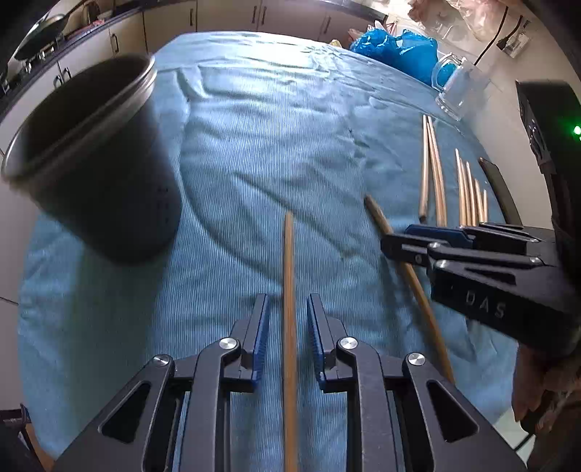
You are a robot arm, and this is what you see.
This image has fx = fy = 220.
point 223,66 behind point 317,159 (depth) = 45mm
camera range to point 426,328 = 143mm
point 413,104 observed depth = 298mm
point 246,115 / point 223,66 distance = 137mm
point 246,115 distance from lens = 189mm
